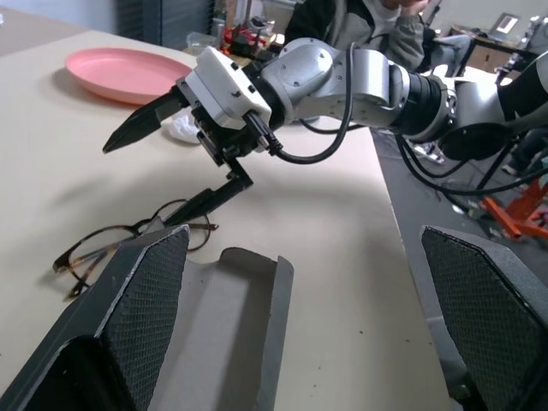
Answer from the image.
Where in the image can you see a person? -> (368, 18)
Is the surface at (137, 195) farther from the camera than the surface at (263, 111), or is it the other way around? -> surface at (137, 195)
Range to the surface at (316, 17)? Answer in centimetres. Just the number. -> 118
